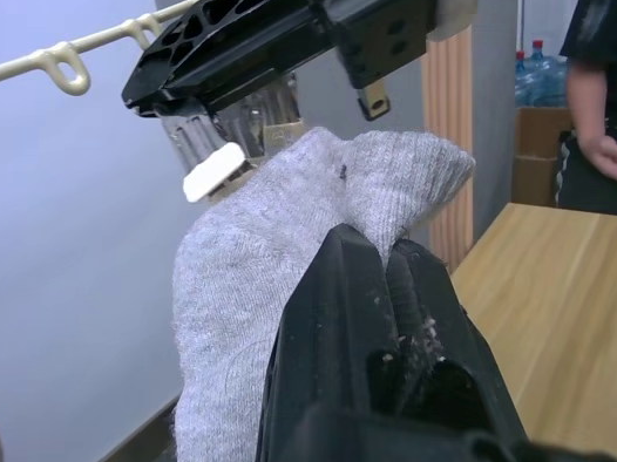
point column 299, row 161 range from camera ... 13.4 centimetres.
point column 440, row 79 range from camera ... 41.2 centimetres.
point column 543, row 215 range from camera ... 47.6 centimetres.
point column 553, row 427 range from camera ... 28.5 centimetres.
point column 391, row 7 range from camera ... 12.4 centimetres.
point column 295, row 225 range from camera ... 12.0 centimetres.
